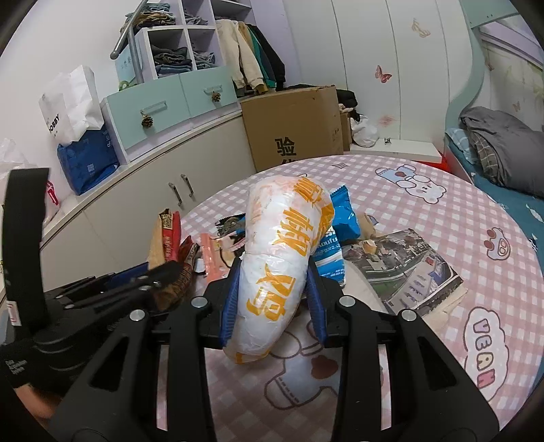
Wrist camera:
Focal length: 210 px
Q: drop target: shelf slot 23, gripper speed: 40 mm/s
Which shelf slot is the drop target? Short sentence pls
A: The drop target is shelf slot 23.
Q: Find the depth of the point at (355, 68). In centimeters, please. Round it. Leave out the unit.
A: 118
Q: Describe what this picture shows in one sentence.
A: A black gripper is over a pile of crumpled wrappers on a patterned bed or padded surface, with an orange and white packet between its fingers and a cardboard box, cabinets and hanging clothes behind.
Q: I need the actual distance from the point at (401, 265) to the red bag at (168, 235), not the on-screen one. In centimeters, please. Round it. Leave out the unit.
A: 23
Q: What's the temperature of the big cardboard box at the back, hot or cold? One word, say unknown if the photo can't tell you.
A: Unknown
